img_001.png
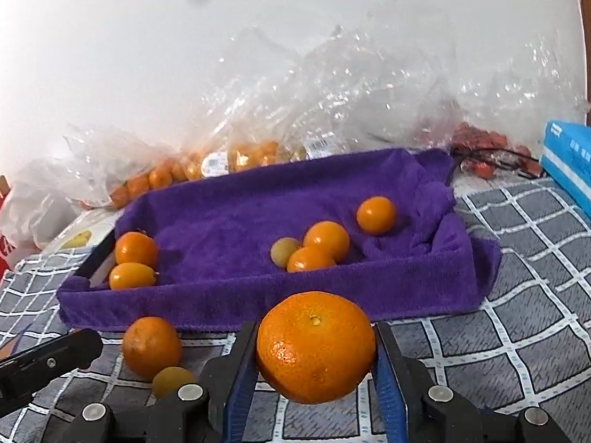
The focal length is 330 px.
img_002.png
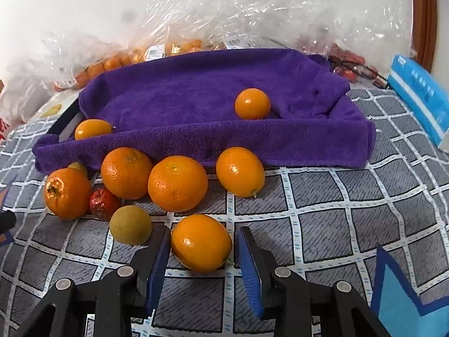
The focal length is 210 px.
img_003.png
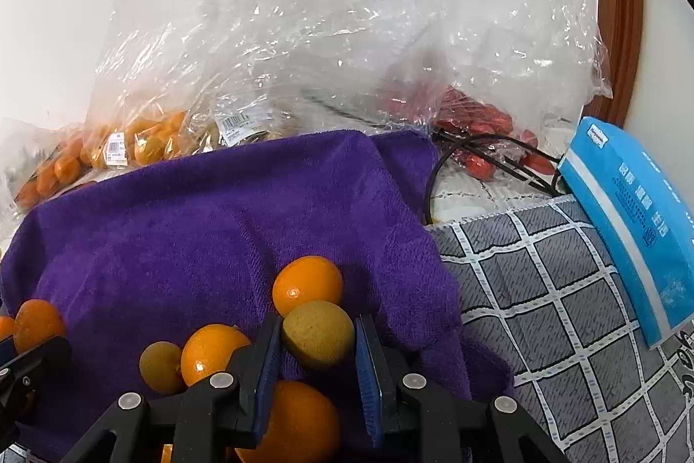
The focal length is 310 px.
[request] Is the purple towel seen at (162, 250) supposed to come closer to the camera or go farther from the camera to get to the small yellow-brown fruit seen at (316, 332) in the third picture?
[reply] closer
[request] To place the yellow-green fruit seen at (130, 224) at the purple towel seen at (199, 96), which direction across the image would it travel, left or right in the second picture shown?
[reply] right
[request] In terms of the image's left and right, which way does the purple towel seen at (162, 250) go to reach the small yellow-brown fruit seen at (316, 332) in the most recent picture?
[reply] right
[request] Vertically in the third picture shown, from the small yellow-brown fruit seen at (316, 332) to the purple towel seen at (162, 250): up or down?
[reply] up
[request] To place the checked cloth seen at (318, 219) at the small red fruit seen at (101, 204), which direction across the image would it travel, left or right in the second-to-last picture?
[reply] left
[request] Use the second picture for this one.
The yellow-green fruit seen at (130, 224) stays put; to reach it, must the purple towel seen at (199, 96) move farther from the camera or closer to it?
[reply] closer
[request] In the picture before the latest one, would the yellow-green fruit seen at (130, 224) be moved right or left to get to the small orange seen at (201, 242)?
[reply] right
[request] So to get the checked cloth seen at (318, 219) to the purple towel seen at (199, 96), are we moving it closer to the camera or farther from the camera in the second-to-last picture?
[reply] farther
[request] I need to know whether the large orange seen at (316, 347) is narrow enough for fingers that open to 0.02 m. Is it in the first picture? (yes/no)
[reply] no
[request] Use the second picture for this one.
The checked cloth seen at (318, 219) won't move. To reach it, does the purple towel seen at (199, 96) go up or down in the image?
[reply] down
